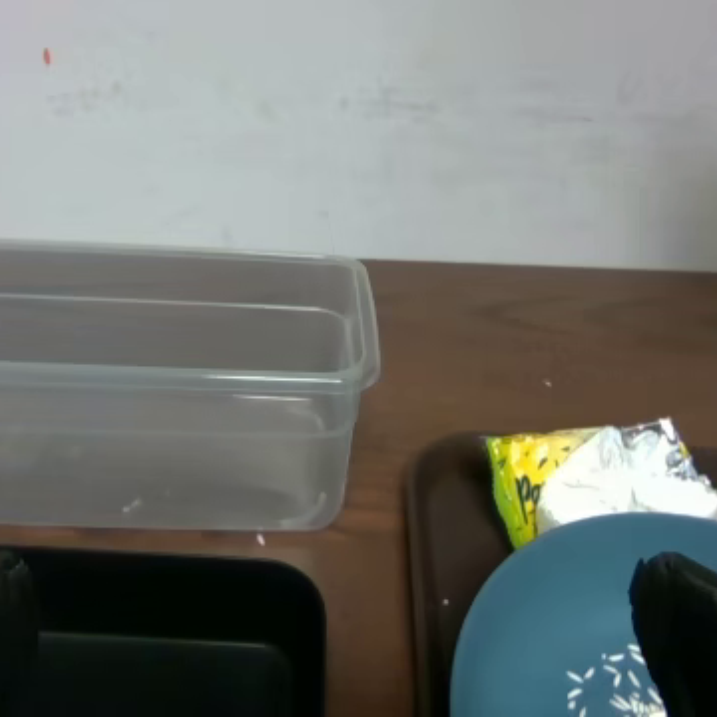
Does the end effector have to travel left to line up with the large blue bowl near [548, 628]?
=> Nope.
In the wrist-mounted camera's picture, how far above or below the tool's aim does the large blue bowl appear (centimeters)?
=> 13.7 cm down.
